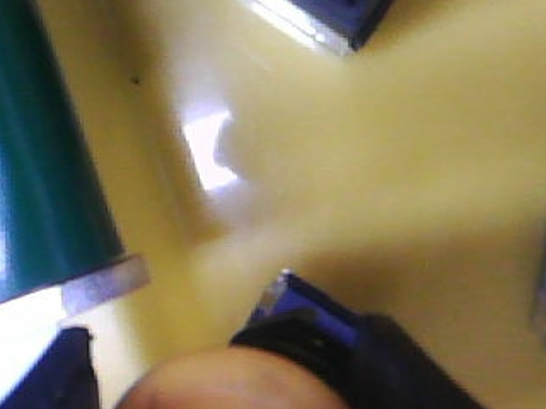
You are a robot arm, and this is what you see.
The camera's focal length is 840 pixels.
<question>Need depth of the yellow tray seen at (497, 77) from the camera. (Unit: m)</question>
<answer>About 0.188m from the camera.</answer>
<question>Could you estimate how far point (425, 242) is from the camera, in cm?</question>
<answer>I'd say 19.0cm.</answer>
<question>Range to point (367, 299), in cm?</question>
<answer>Close to 19.0cm.</answer>
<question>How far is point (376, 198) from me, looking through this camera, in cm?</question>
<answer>Somewhere near 18.9cm.</answer>
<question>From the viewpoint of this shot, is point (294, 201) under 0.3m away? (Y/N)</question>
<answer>Y</answer>
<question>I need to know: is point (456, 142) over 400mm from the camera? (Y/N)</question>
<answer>N</answer>
